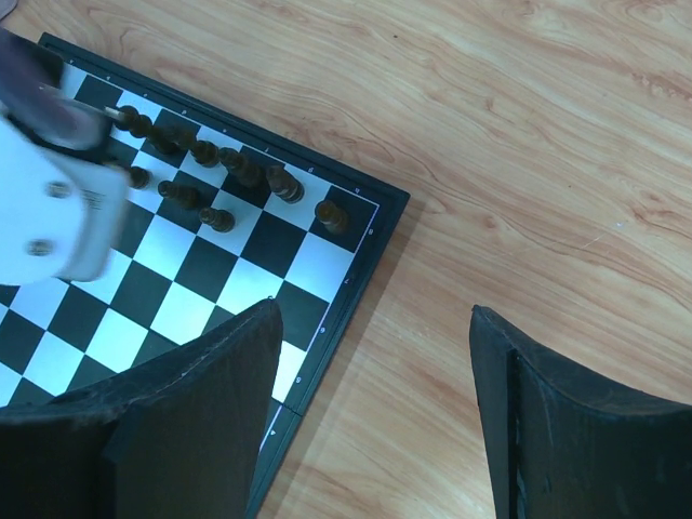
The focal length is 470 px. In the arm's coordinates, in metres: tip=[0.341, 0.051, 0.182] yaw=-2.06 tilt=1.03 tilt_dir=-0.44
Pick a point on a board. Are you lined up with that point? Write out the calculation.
Board: at (41, 337)
Spot straight below the gripper: (411, 320)
Error right in the image ≈ -0.261 m
Error up in the image ≈ -0.010 m
Image right, in the arm's axes = (cos(yaw), sin(yaw)) = (cos(-2.06), sin(-2.06)) = (-0.470, -0.883)
Image up, in the arm's axes = (-sin(yaw), cos(yaw)) = (0.883, -0.470)
Move = error right × image right + error up × image up = -0.261 × (-0.470, -0.883) + (-0.010) × (0.883, -0.470) = (0.114, 0.235) m
Target = tip + move = (0.341, 0.051) + (0.114, 0.235) = (0.455, 0.286) m
Length of the move = √(0.114² + 0.235²) = 0.261 m
Lined up (within 0.02 m)? 0.261 ≥ 0.02, so no
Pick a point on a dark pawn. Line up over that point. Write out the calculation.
Dark pawn: at (287, 186)
Spot straight below the gripper: (411, 320)
Error right in the image ≈ -0.072 m
Error up in the image ≈ 0.083 m
Image right, in the arm's axes = (cos(yaw), sin(yaw)) = (cos(-2.06), sin(-2.06)) = (-0.470, -0.883)
Image up, in the arm's axes = (-sin(yaw), cos(yaw)) = (0.883, -0.470)
Move = error right × image right + error up × image up = -0.072 × (-0.470, -0.883) + 0.083 × (0.883, -0.470) = (0.107, 0.025) m
Target = tip + move = (0.341, 0.051) + (0.107, 0.025) = (0.448, 0.076) m
Length of the move = √(0.107² + 0.025²) = 0.110 m
Lined up before moving (within 0.02 m)? 0.110 ≥ 0.02, so no
